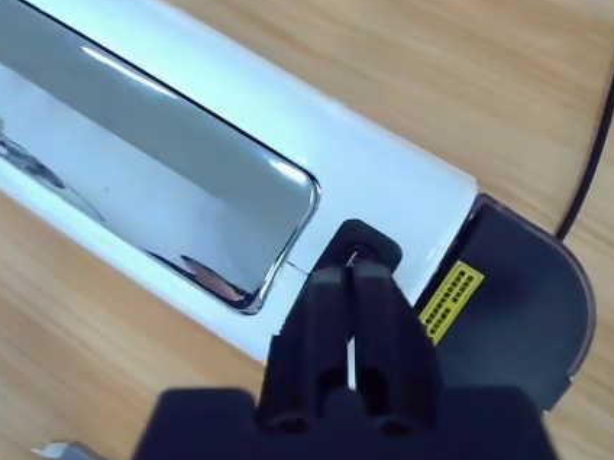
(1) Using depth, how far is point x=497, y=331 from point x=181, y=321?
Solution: 29.9 centimetres or so.
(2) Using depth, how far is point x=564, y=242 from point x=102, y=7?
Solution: 30.6 centimetres or so.
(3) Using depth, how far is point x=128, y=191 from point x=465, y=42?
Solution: 27.7 centimetres or so.
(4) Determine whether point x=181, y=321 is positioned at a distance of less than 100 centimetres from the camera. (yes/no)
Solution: Yes
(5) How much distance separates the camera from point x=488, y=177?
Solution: Roughly 31.8 centimetres.
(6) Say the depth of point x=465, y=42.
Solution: 32.2 centimetres, roughly.
